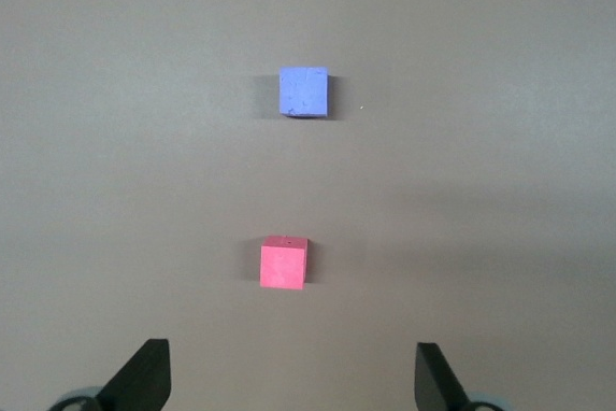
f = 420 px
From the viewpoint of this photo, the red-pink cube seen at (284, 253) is 57.2 cm away.
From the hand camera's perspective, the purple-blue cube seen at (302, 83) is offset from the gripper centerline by 19.0 cm up.
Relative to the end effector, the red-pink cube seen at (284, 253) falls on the left.
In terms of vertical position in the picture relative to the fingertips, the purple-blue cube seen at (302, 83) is further up.
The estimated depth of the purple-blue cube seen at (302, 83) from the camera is 53.6 cm.
